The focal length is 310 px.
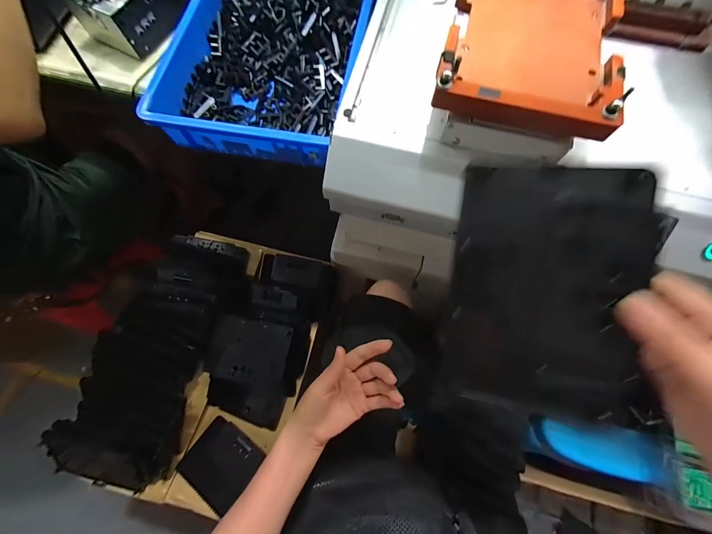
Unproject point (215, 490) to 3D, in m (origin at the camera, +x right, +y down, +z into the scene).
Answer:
(-0.309, 0.493, 0.676)

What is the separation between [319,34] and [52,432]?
0.87 metres

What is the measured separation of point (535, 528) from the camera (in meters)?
0.73

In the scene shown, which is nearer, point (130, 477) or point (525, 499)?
point (130, 477)

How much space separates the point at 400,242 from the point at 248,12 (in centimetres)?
49.1

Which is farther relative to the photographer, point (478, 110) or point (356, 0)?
point (356, 0)

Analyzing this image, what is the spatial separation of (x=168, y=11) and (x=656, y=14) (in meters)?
0.73

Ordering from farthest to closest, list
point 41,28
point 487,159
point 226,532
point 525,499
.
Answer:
1. point 525,499
2. point 41,28
3. point 226,532
4. point 487,159

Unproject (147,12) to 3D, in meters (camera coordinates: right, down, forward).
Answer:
(-0.358, -0.438, 0.527)

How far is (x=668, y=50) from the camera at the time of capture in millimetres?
369

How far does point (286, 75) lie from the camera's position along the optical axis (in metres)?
0.52

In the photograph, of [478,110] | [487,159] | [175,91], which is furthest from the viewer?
[175,91]

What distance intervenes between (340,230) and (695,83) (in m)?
0.55

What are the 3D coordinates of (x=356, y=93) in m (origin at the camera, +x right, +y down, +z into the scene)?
(0.000, -0.197, 0.348)

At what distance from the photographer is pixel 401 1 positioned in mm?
392

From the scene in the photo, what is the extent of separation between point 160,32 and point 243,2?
166 mm

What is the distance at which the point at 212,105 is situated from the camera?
493 millimetres

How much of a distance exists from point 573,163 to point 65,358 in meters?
1.70

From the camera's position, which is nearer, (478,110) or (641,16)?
(478,110)

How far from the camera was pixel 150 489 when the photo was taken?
24.57 inches

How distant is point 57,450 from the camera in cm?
59.4

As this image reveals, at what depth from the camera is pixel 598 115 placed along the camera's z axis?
0.26 meters

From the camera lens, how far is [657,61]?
36.7 cm
